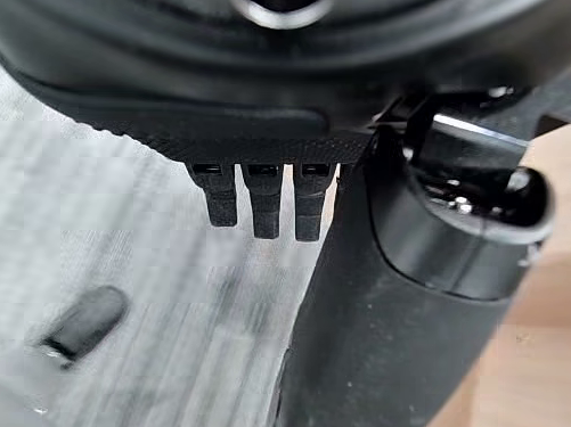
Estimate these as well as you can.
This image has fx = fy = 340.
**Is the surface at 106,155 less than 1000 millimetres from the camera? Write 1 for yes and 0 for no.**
1

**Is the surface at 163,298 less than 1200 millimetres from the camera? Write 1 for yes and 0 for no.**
1

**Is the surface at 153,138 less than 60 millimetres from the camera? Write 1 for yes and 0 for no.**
0

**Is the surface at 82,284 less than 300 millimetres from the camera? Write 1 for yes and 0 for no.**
0

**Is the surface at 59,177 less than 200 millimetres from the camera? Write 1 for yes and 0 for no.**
0

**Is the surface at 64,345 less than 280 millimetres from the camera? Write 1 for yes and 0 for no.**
0

